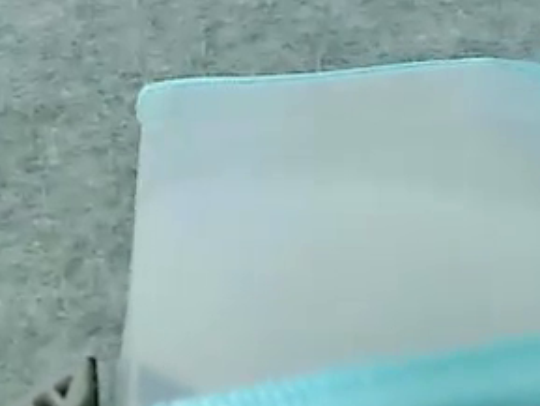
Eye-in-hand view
Of the two, the spot at pixel (232,2) and the spot at pixel (107,173), which one is farther back?
Answer:
spot at pixel (232,2)
which of the spot at pixel (469,51) and the spot at pixel (4,307) does the camera see from farther away
Answer:
spot at pixel (469,51)
Give the 3D distance separating the spot at pixel (32,165) and the spot at pixel (232,2). (Unit: inches) Just the number.
Answer:
4.4
Length of the straight line joining the spot at pixel (4,307) and the spot at pixel (107,173) (inches)? Just the number.
Answer:
2.4
Measure the spot at pixel (440,51) to the spot at pixel (469,51), straight line. (Unit: inches) Just the number.
Answer:
0.4
distance camera the spot at pixel (8,272)
(Unit: inches) Just the number.
Answer:
10.2
